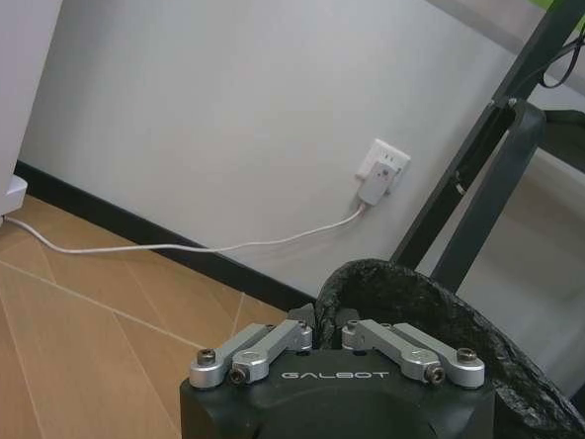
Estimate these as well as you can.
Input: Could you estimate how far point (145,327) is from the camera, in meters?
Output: 0.643
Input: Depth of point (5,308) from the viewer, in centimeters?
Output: 54.8
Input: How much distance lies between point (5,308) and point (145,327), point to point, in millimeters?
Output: 193
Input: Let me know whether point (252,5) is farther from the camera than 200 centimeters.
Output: No
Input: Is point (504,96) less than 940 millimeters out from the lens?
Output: Yes
